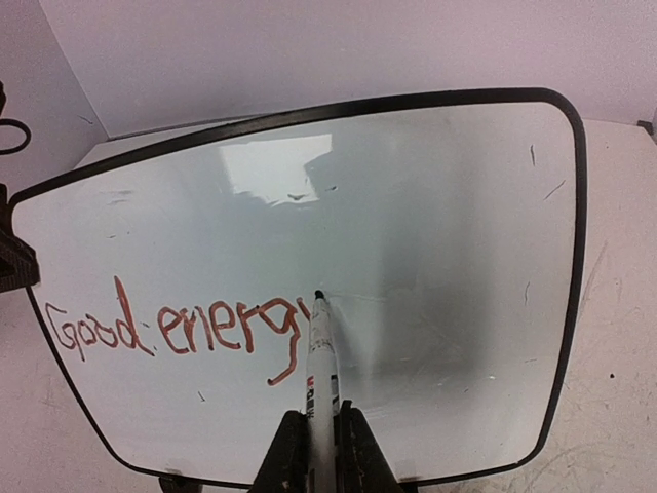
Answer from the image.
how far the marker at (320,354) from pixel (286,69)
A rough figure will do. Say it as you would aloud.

Twenty-two inches

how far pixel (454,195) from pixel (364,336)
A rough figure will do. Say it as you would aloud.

Three inches

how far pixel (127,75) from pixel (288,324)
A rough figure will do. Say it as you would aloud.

Twenty-nine inches

